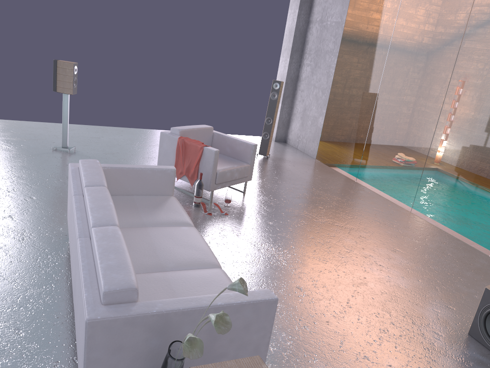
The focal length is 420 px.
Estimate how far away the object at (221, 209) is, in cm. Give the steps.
Endpoints: (213, 202), (226, 215)
True span ≈ 22.5 cm
Span in the image = √((226 − 213)² + (215 − 202)²) = 18 px
Depth = focal length × true span ÷ span in the image = 420 × 22.5 ÷ 18 = 525.0 cm
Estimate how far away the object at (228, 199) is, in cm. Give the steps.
Endpoints: (227, 189), (227, 206)
True span ≈ 21.3 cm
Span in the image = 206 − 189 = 17 px
Depth = focal length × true span ÷ span in the image = 420 × 21.3 ÷ 17 = 526.2 cm
